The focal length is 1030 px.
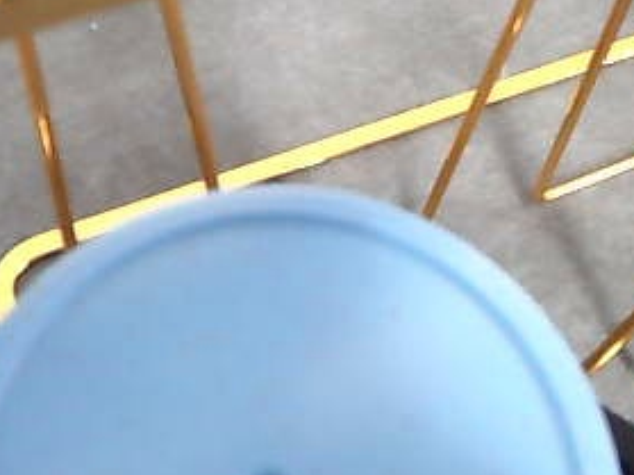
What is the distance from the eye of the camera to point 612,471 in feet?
0.28

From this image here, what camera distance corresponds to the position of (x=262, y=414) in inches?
3.31

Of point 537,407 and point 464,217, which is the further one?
point 464,217

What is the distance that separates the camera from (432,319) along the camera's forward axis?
88mm

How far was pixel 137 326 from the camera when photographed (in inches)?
3.41

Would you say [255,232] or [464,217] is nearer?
[255,232]

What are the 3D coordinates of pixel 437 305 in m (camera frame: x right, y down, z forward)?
(0.010, 0.006, 0.089)

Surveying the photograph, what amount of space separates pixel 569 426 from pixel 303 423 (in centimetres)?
2.2

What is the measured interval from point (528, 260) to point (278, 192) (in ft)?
0.59

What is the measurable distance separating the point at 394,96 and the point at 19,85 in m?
0.10

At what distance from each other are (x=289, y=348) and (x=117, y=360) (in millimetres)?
14

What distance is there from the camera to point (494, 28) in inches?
11.55

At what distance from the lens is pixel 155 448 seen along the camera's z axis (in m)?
0.08

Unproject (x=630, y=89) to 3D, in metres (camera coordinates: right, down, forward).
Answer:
(0.086, -0.041, 0.287)

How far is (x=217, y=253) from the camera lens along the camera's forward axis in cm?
8.9

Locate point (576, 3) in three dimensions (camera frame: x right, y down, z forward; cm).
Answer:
(7.5, -6.8, 30.0)

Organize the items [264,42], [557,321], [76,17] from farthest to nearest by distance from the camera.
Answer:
[264,42]
[557,321]
[76,17]

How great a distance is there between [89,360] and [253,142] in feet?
0.62

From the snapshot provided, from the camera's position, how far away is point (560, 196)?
0.884 feet

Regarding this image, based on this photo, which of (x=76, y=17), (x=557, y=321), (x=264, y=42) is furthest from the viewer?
(x=264, y=42)

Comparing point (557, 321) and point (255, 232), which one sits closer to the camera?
point (255, 232)

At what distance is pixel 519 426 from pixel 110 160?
0.20m

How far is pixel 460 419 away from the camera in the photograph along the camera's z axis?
85mm
